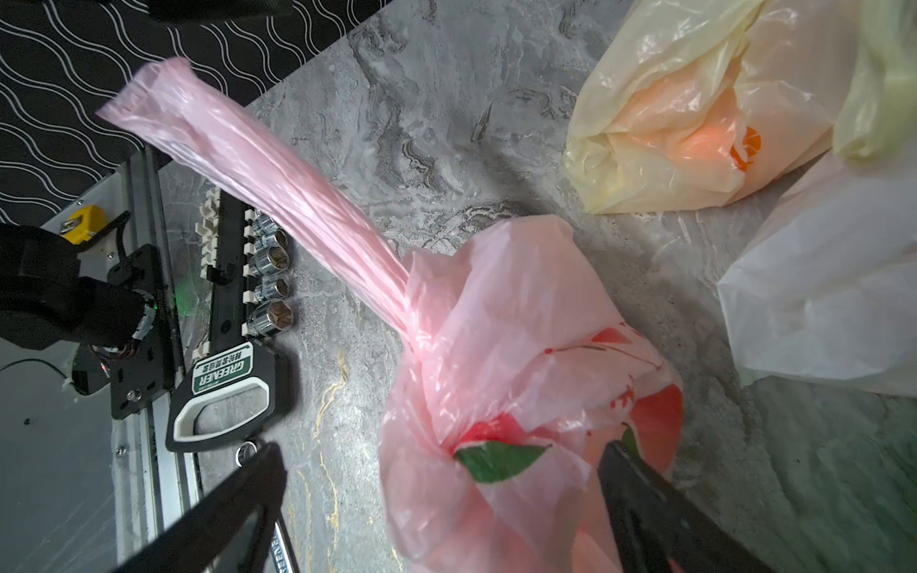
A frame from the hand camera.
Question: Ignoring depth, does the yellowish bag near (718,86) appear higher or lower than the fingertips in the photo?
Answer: The yellowish bag near (718,86) is higher in the photo.

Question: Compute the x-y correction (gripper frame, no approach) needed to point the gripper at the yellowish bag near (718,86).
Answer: The gripper should go 6.7 in right and 3.9 in up.

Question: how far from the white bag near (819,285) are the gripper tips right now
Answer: My estimate: 8.5 in.

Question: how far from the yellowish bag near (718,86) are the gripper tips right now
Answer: My estimate: 10.2 in.

